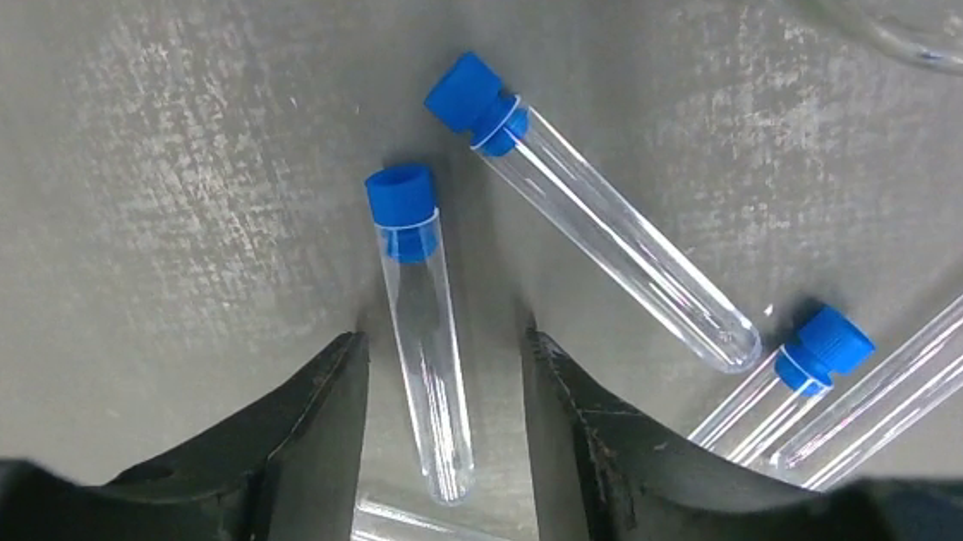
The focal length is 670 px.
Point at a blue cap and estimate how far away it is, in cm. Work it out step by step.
Location: (469, 100)
Edges: (445, 76), (515, 139)
Apparent size = √((515 − 445)² + (139 − 76)²) = 94 px
Physical size ≈ 1.7 cm
Distance = focal length × physical size ÷ apparent size = 670 × 1.7 ÷ 94 = 12.1 cm
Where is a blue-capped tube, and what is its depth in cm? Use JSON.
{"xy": [400, 189], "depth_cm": 12.7}
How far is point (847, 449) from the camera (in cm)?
15.9
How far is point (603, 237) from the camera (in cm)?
13.9
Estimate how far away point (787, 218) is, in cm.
13.5
